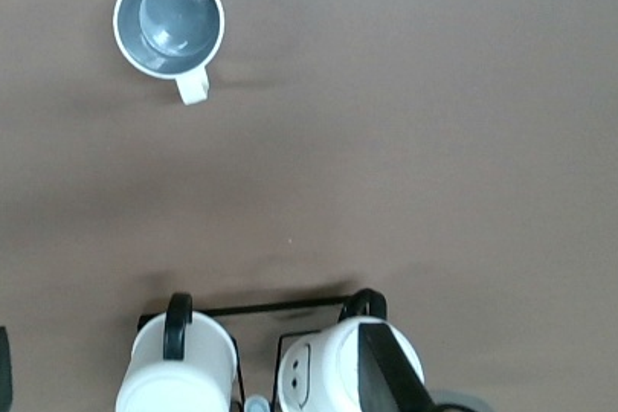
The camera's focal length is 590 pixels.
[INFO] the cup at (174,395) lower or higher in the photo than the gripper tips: Lower.
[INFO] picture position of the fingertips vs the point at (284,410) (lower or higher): Higher.
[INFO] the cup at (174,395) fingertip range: 0.311 m.
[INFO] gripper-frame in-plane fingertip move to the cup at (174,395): 0.023 m to the left; 0.177 m down.
